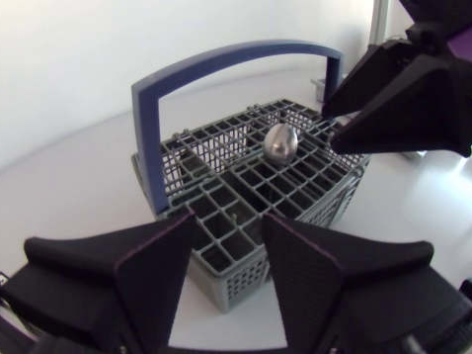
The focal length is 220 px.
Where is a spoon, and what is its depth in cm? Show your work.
Position in the image: (278, 141)
Edges: (280, 124), (280, 164)
Apparent size = 164 - 124 = 40 px
Actual size: about 3.4 cm
Depth = focal length * actual size / apparent size = 220 * 3.4 / 40 = 18.7 cm
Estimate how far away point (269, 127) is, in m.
0.235
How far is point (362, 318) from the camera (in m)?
0.028
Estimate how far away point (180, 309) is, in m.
0.194
